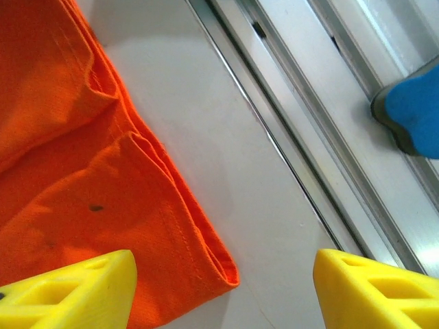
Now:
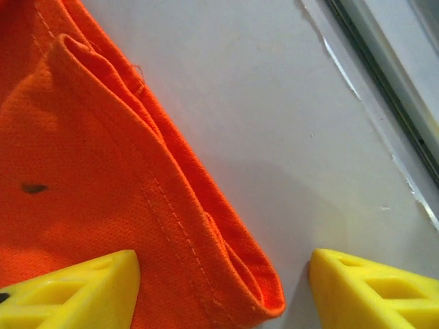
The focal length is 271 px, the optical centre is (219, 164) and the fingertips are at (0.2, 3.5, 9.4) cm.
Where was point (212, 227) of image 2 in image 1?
[199, 235]
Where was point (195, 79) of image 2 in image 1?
[195, 150]
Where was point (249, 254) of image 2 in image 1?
[220, 253]
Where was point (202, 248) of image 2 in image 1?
[193, 245]
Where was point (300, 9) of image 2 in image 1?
[255, 117]
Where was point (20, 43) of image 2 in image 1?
[102, 131]
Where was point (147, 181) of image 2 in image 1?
[164, 207]
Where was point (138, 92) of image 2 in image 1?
[163, 157]
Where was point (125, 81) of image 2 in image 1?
[156, 152]
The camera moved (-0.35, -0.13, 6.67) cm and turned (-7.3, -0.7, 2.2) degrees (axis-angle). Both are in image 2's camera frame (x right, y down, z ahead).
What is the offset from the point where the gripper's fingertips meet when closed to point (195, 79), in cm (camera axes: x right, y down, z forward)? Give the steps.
In image 1: (195, 150)
Lens distortion: small
Without the rotation = (195, 150) rotated by (7.3, 0.7, -2.2) degrees = (197, 116)
Parallax in y = 116 - 79 = 37 px
Pixels from centre = 116 - 164 = -48 px
Depth = (focal length * move down - pixels from centre * move ahead) / parallax = (271 * (-0.13) - (-48) * 6.67) / 37 = (-35.23 - (-320.16)) / 37 = 284.93 / 37 = 7.7 cm
Right of the camera = (x - centre x) * depth / focal length = (195 - 219) * 7.7 / 271 = -0.7 cm
Down from the camera = (y - centre y) * depth / focal length = (79 - 164) * 7.7 / 271 = -2.4 cm
Offset = (right, down, depth) - fingertips = (-0.7, -2.4, 7.7) - (0.2, 3.5, 9.4) = (-0.9, -5.9, -1.7) cm
Between the fingers? no
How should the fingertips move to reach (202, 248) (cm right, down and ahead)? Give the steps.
In image 1: (193, 245)
Lens distortion: small
Without the rotation = (193, 245) rotated by (7.3, 0.7, -2.2) degrees = (199, 209)
Parallax in y = 209 - 248 = -39 px
Pixels from centre = 209 - 164 = 45 px
Depth = (focal length * move down - pixels from centre * move ahead) / parallax = (271 * (-0.13) - 45 * 6.67) / (-39) = (-35.23 - 300.15) / (-39) = -335.38 / (-39) = 8.6 cm
Right of the camera = (x - centre x) * depth / focal length = (202 - 219) * 8.6 / 271 = -0.5 cm
Down from the camera = (y - centre y) * depth / focal length = (248 - 164) * 8.6 / 271 = 2.7 cm
Offset = (right, down, depth) - fingertips = (-0.5, 2.7, 8.6) - (0.2, 3.5, 9.4) = (-0.7, -0.8, -0.8) cm
Between the fingers? maybe
